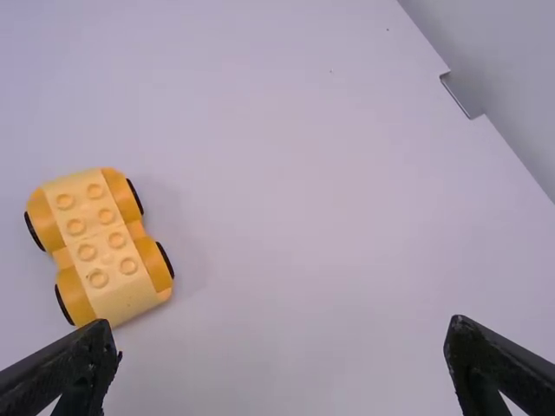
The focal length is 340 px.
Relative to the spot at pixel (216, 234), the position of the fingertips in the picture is lower.
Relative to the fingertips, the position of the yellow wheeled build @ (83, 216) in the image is higher.
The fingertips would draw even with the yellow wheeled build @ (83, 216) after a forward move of 93 millimeters.
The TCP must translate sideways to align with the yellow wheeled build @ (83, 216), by 107 millimeters left.
